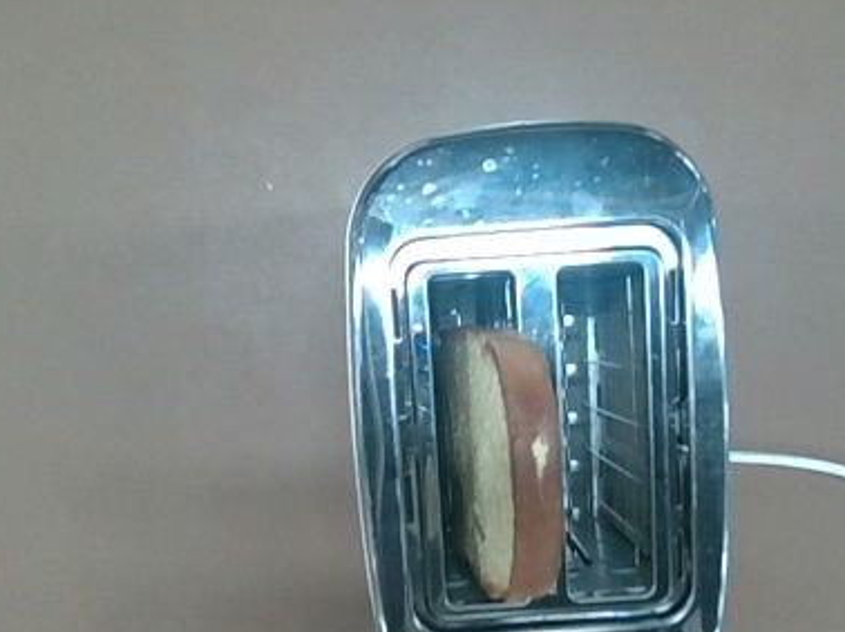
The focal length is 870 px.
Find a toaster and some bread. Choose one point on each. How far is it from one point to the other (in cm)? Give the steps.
Toaster: pixel (537, 188), depth ≈ 34.0 cm
Bread: pixel (495, 463), depth ≈ 32.6 cm
Gap in the image plane ≈ 11.0 cm
Depth gap = 34.0 - 32.6 = 1.4 cm
Straight-line distance = √(gap in the image plane² + depth gap²) = √(11.0² + 1.4²) = 11.1 cm
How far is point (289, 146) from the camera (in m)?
0.518
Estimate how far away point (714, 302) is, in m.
0.348
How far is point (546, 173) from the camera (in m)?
0.340
